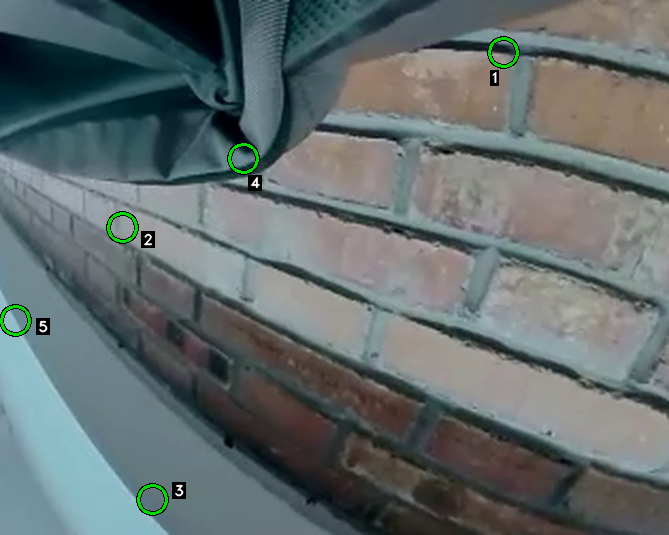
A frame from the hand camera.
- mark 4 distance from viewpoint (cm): 11.9
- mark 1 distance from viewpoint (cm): 16.1
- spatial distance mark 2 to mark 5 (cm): 23.9
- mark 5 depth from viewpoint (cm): 33.3
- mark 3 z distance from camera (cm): 22.0
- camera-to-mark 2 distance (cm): 36.4
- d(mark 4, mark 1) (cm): 16.4
